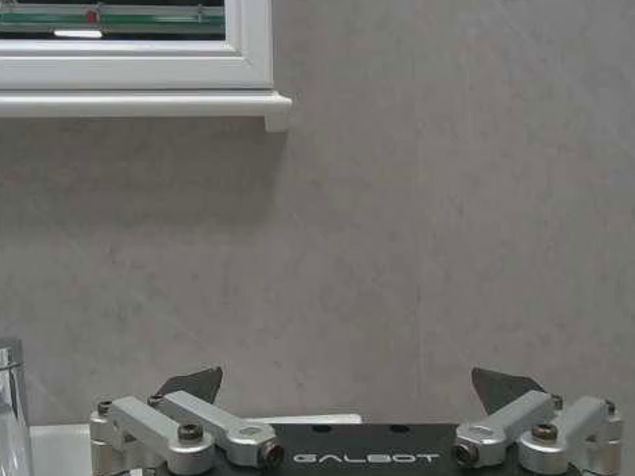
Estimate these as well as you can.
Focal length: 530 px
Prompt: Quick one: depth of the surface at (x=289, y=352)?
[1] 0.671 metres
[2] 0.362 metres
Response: [1] 0.671 metres

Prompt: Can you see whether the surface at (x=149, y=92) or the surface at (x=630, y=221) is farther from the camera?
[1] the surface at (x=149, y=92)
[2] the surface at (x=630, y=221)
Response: [2] the surface at (x=630, y=221)

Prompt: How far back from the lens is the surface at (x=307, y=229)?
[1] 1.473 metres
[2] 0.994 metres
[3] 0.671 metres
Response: [3] 0.671 metres

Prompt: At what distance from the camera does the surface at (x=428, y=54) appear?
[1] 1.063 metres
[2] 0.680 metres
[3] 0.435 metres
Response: [2] 0.680 metres

